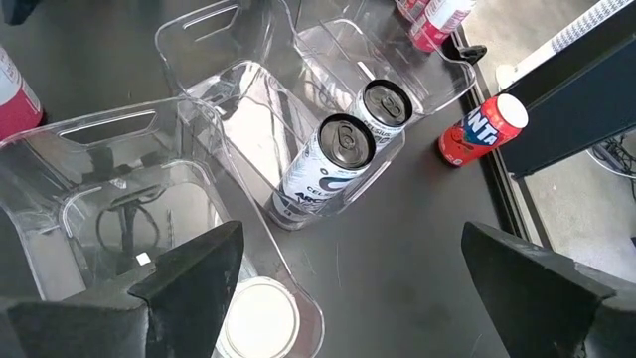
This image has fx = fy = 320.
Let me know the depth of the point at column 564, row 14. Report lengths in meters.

Around 3.048 m.

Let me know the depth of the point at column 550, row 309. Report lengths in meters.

Around 0.070 m.

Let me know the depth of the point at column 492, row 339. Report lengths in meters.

Around 0.435 m.

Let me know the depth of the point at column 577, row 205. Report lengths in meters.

Around 2.029 m.

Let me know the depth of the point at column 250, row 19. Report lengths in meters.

Around 0.407 m.

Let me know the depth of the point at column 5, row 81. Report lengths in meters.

Around 0.270 m.

